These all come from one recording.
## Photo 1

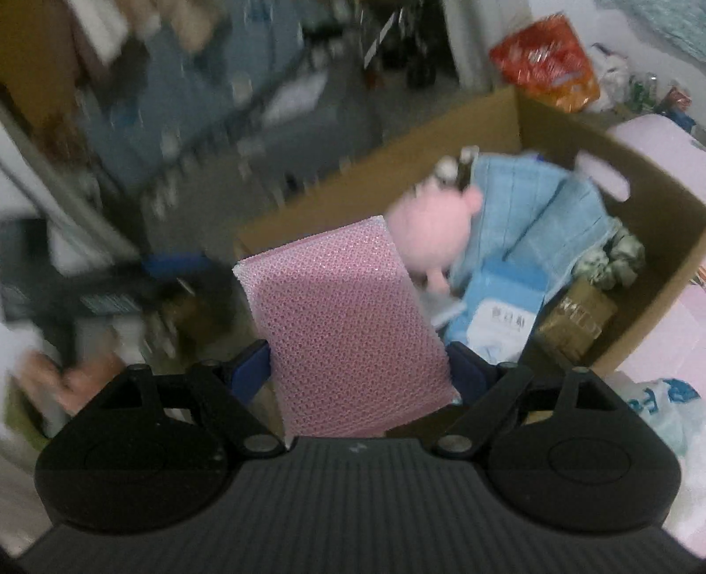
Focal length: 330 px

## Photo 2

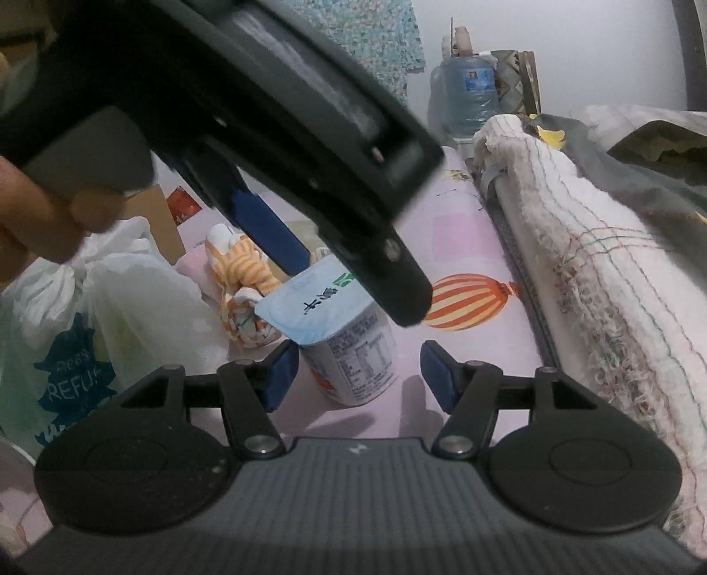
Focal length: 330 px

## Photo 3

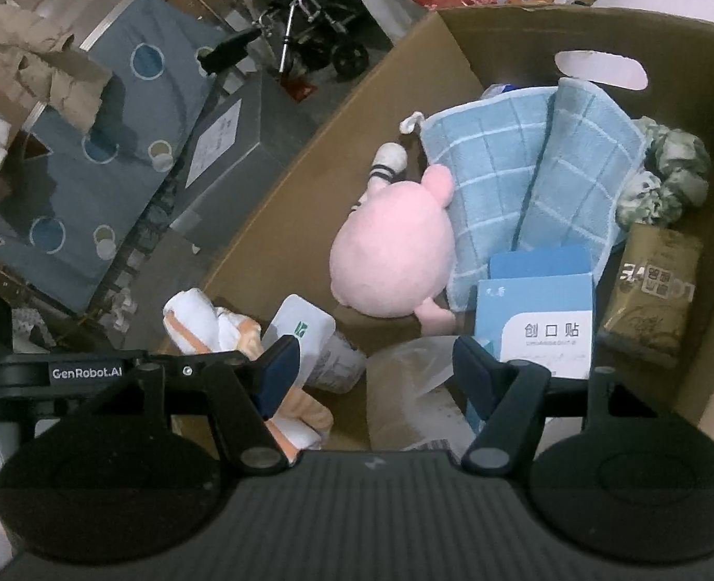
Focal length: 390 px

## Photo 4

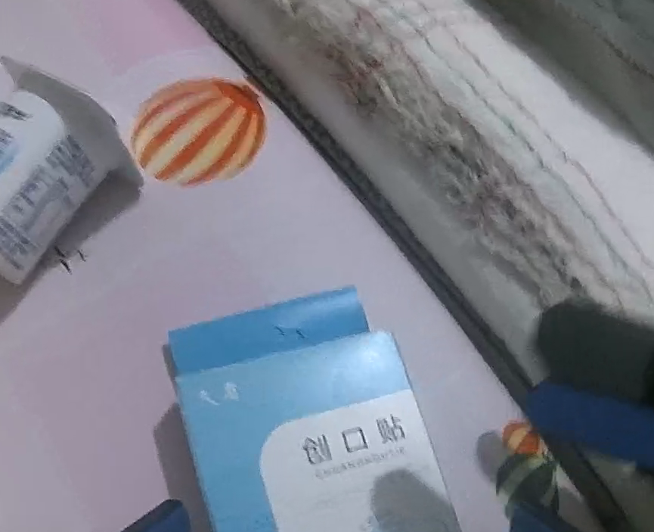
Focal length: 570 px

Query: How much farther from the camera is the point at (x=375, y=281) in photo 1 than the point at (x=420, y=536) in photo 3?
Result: 10.6 centimetres.
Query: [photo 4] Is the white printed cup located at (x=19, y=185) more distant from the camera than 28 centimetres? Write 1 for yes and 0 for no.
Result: 0
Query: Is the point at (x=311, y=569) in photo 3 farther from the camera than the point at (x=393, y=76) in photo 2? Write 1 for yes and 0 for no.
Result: 0
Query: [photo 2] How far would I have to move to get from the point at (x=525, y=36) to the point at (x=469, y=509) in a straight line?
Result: About 216.0 centimetres.
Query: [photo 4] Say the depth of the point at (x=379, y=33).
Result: About 23.4 centimetres.
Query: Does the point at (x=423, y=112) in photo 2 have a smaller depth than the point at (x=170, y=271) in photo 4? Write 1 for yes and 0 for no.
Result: 0
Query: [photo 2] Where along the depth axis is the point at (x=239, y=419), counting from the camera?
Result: About 6.7 centimetres.
